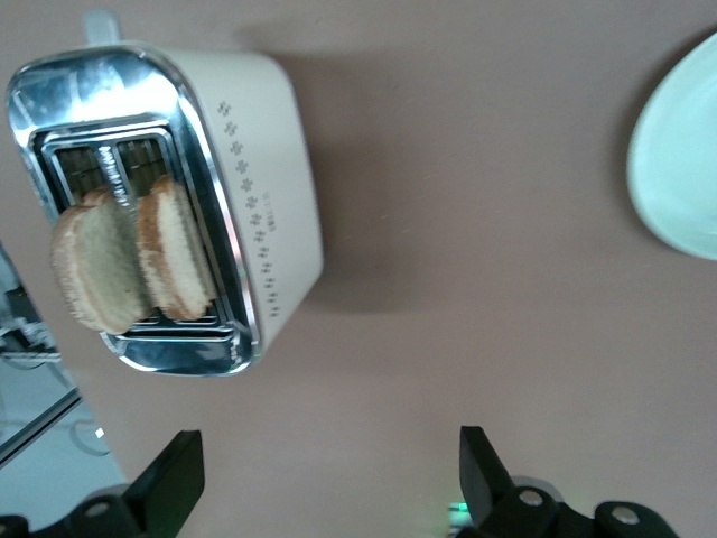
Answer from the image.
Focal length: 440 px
Using the camera's axis convention (x right, y down, z forward), give the vector in inches that goes from the gripper's fingertips to the toaster. -> (-5.7, -6.5, 4.3)
How would the fingertips need to move, in inches along the camera axes x right, y down, z forward, to reach the toast slice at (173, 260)? Give x, y, z. -> (-4.4, -2.8, 4.6)
